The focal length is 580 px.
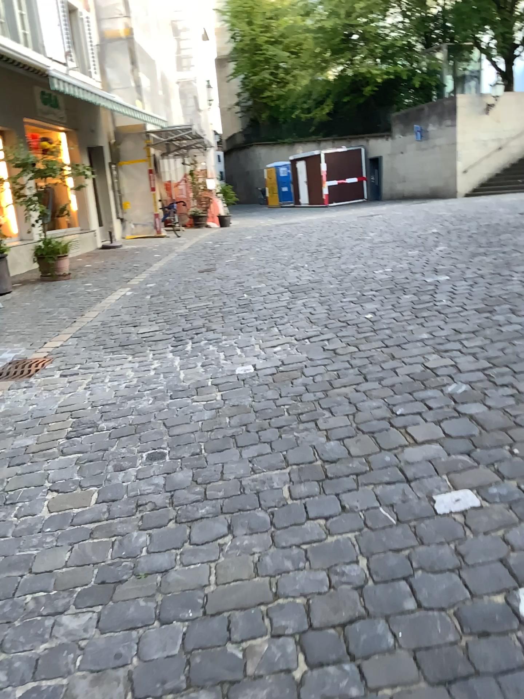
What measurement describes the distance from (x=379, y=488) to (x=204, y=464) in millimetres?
818

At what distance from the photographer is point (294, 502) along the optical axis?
7.41 feet

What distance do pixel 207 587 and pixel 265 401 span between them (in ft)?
4.75

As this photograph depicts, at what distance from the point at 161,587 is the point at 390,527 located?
0.80 metres

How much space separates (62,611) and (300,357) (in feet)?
7.64

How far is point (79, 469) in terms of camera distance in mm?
2771

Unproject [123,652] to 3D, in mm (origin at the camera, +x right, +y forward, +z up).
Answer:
(-395, 1659, -890)

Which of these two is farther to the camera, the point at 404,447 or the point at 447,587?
the point at 404,447

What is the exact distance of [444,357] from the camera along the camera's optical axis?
345 centimetres

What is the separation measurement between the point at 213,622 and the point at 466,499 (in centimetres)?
100

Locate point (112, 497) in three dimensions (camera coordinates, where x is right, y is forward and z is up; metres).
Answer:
(-0.64, 2.49, -0.67)

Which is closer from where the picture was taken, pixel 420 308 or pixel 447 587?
pixel 447 587

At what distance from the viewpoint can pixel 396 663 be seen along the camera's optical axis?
1.50m

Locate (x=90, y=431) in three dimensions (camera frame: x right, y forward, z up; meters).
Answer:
(-0.94, 3.19, -0.49)

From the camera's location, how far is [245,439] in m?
2.82

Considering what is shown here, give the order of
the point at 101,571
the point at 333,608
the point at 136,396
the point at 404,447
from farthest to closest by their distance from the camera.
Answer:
the point at 136,396 → the point at 404,447 → the point at 101,571 → the point at 333,608

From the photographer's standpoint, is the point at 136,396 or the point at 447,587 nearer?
the point at 447,587

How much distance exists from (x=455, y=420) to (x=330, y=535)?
975mm

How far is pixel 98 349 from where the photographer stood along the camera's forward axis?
4.82 meters

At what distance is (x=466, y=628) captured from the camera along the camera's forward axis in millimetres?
1574

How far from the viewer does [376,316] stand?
4.50m

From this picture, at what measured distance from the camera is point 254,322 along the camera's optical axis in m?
4.95

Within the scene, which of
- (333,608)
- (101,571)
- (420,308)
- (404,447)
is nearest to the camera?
(333,608)
